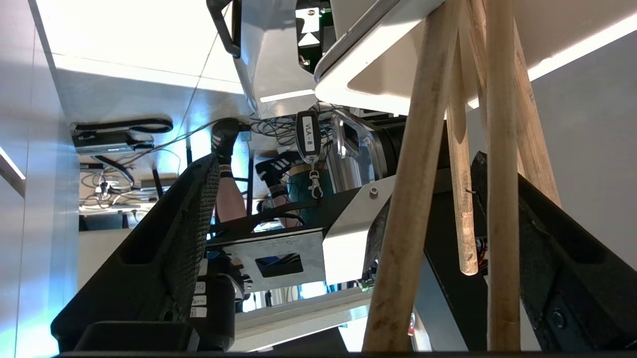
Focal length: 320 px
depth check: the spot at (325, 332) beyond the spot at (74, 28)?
yes
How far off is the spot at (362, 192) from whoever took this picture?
Somewhere near 36.6 centimeters.
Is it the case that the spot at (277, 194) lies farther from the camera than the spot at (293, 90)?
yes
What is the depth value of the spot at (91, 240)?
202.5 centimeters.
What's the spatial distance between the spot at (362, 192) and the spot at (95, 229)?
Approximately 228.7 centimeters.
